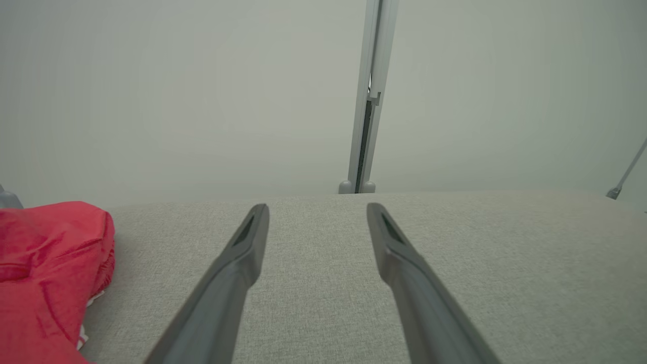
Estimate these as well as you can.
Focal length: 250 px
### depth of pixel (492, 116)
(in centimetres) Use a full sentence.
In camera coordinates, pixel (492, 116) has a depth of 73.5 centimetres.

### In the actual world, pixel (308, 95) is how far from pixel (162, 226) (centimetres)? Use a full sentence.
distance from pixel (308, 95) to pixel (162, 226) is roughly 47.1 centimetres

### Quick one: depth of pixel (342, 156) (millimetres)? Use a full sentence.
From where the picture was taken, pixel (342, 156) is about 750 millimetres away.

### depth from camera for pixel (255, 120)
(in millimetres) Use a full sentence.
The camera is separated from pixel (255, 120) by 657 millimetres.

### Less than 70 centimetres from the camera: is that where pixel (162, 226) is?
Yes.

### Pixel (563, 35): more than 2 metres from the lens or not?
No.

